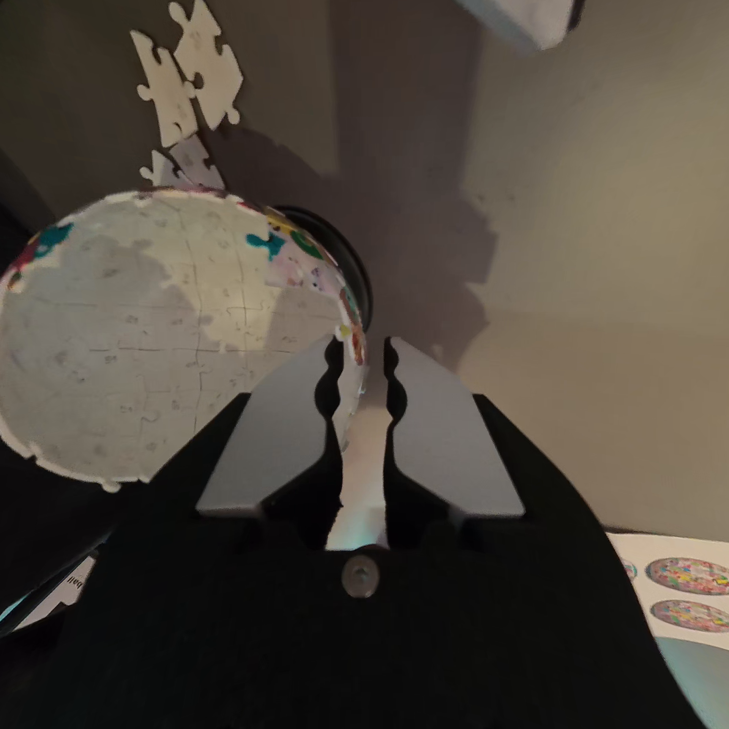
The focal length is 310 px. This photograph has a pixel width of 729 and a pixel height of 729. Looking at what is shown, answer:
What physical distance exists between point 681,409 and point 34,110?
1.251 feet

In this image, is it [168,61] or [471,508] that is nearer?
[471,508]

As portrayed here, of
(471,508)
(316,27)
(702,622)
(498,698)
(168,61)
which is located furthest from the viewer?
(702,622)

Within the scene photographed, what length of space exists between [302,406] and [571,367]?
0.13m

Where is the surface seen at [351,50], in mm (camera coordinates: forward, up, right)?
(108, 111, -5)

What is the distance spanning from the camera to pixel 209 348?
0.17 m

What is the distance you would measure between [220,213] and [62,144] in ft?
0.60

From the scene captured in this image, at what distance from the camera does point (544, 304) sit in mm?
135

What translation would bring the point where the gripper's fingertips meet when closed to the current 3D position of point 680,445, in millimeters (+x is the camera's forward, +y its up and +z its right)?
(6, -49, 154)

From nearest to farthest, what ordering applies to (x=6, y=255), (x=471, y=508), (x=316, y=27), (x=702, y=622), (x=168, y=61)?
(x=471, y=508)
(x=316, y=27)
(x=168, y=61)
(x=702, y=622)
(x=6, y=255)

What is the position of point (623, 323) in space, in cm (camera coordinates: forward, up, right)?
(12.7, 1.7, 10.7)

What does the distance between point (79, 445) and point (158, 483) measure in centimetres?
7.9

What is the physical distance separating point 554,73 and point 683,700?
144 mm

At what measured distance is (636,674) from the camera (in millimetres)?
43

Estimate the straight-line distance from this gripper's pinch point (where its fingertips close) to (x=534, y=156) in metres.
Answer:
0.09

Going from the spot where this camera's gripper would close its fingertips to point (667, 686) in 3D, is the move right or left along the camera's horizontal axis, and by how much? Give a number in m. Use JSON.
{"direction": "right", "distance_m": 0.042}

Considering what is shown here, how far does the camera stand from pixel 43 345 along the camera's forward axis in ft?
0.34

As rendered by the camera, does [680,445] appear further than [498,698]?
Yes

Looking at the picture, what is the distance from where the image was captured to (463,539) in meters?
0.06

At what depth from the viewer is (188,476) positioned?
6.8cm

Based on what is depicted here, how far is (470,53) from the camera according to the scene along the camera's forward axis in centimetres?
9.7

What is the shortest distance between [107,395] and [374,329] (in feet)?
0.43

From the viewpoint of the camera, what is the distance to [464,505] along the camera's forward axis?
0.06 m

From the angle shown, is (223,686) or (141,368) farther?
(141,368)

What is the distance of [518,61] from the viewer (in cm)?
9.4

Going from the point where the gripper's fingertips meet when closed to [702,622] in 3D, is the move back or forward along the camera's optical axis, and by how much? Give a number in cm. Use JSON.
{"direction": "forward", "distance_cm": 8.3}

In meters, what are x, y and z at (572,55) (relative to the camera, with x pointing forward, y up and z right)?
(0.090, 0.090, 0.061)
